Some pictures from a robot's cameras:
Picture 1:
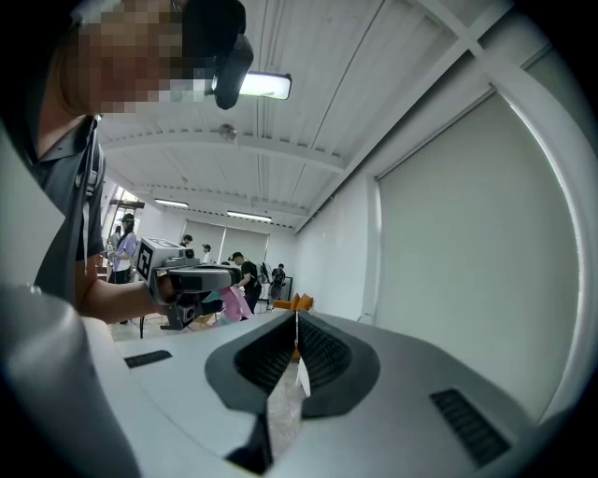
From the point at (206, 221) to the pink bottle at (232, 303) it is 4.74 m.
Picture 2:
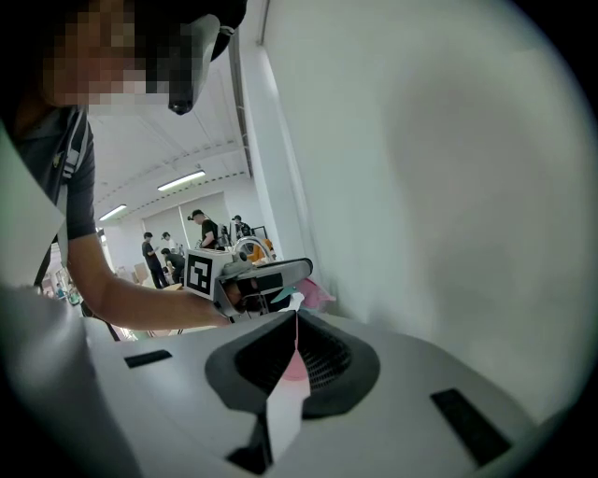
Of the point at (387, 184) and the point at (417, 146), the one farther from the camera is the point at (387, 184).
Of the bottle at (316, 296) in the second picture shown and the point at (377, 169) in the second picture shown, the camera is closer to the bottle at (316, 296) in the second picture shown.
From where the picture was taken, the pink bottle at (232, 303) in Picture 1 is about 0.20 m away.
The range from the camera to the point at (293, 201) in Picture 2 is 0.73 m.
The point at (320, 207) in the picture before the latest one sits 2.99 m from the camera.
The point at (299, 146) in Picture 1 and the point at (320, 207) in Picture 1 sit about 1.57 m from each other.
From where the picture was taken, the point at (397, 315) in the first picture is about 0.97 m away.
